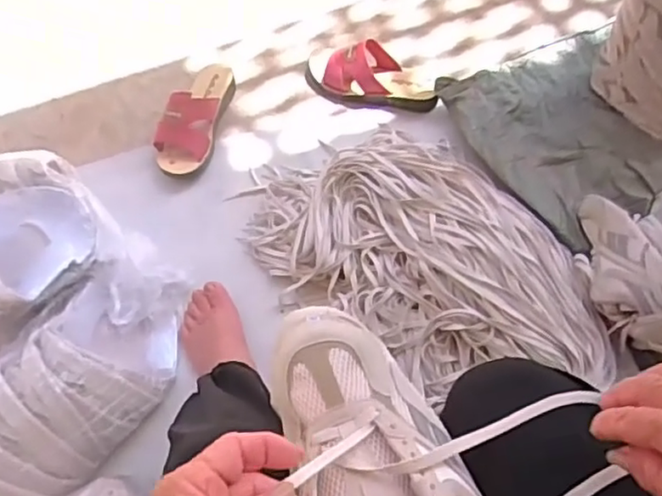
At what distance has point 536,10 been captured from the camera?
1177 mm

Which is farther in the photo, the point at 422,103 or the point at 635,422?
the point at 422,103

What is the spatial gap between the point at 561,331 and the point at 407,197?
0.261 meters

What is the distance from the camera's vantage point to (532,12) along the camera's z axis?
3.860 ft

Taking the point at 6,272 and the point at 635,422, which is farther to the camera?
the point at 6,272

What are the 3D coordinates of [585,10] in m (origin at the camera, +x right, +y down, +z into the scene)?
(0.473, -0.442, 1.179)

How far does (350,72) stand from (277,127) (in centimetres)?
15.1

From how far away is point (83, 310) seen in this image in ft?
2.607

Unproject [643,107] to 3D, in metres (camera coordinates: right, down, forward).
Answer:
(0.493, -0.222, 0.998)

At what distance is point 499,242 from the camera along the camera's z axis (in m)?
0.821

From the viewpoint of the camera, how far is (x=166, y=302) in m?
0.887

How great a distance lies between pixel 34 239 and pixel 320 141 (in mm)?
463

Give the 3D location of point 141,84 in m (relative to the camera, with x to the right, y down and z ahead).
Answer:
(-0.337, -0.291, 1.126)

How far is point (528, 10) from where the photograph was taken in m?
1.178

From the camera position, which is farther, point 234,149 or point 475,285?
point 234,149

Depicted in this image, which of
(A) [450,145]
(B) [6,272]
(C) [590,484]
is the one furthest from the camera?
(A) [450,145]

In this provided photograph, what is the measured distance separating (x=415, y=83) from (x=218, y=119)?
33.4cm

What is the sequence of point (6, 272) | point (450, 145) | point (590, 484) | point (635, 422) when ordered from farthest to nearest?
point (450, 145) > point (6, 272) > point (590, 484) > point (635, 422)

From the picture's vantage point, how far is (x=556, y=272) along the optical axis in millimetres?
821

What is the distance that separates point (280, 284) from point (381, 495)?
21.26 inches

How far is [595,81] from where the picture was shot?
1.056 m

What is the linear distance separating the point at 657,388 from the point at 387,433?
159 mm

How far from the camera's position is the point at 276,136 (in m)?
1.052
